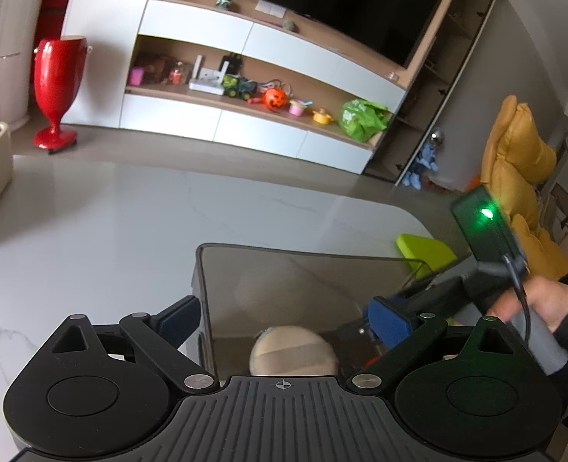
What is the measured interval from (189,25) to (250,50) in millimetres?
358

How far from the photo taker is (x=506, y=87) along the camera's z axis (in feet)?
6.36

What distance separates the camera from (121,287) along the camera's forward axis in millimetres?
290

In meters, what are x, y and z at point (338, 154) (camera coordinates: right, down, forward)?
(0.375, -0.528, 1.903)

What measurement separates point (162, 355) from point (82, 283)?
0.931ft

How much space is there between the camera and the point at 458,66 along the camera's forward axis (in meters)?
1.58

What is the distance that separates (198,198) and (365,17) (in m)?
1.66

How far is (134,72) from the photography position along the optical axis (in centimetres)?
117.4

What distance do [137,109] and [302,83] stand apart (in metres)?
1.06

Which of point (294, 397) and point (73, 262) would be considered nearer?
point (294, 397)

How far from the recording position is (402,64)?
160.5 centimetres

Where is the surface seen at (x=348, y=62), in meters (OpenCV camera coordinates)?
(0.389, -1.011, 1.457)

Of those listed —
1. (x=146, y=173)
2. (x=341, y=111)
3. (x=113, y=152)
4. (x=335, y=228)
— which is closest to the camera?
(x=146, y=173)

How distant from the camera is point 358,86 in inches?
62.63

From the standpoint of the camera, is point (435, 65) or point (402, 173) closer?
point (435, 65)

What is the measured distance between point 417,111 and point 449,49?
616 millimetres

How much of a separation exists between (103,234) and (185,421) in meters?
0.36

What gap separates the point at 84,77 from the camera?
3.375ft

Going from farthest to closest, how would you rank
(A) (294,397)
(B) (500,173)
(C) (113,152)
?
(C) (113,152), (B) (500,173), (A) (294,397)

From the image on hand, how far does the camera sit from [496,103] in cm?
206.3

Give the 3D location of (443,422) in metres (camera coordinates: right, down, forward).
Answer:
(0.034, 0.041, 0.044)

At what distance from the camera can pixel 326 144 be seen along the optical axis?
1.82 meters

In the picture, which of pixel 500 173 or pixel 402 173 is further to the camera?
pixel 402 173
